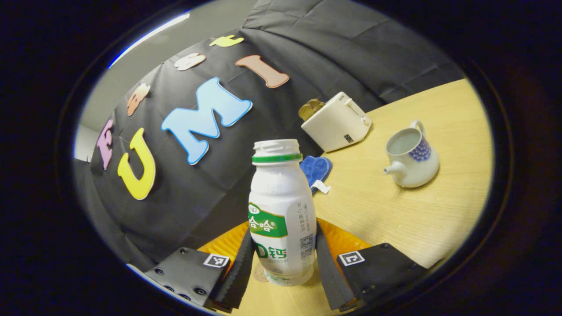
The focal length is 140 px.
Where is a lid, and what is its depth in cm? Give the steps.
Position in the image: (278, 150)
Opposite edges: (255, 152), (298, 149)
Size in pixels = √((298 - 255)² + (152 - 149)²) = 43 px
Physical size ≈ 3.0 cm
Depth = focal length · physical size / size in pixels = 140 · 3.0 / 43 = 9.8 cm
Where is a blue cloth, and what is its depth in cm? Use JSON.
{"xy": [315, 166], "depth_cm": 46.7}
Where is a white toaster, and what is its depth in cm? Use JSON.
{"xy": [338, 125], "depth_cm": 39.4}
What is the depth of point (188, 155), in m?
0.49
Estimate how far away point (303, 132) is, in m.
0.60
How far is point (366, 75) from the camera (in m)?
0.48
